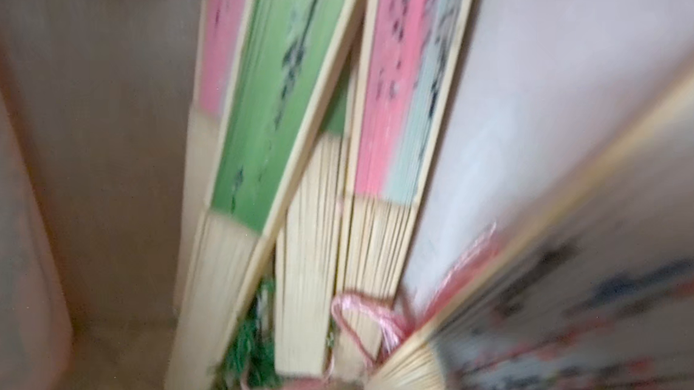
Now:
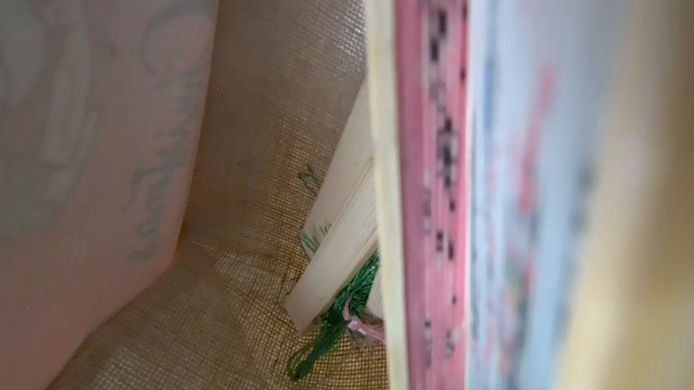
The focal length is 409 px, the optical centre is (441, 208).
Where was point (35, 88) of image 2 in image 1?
out of view
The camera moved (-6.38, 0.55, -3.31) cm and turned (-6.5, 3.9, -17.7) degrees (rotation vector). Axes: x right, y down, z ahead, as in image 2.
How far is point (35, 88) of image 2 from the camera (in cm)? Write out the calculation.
In image 1: out of view, so can't triangulate
Depth ≈ 11.2 cm
